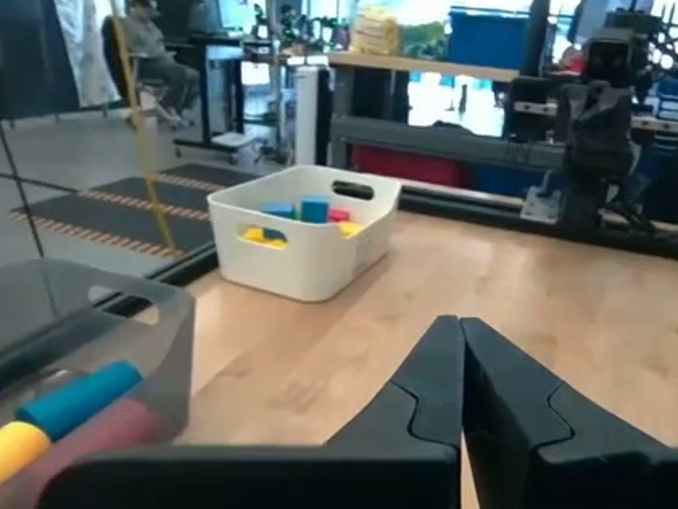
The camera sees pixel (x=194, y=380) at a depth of 38.9 cm.
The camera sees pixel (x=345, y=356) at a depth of 41.9 cm.
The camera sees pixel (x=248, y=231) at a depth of 51.0 cm.
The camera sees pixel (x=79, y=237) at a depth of 312.0 cm.
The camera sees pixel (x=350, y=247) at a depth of 51.1 cm.
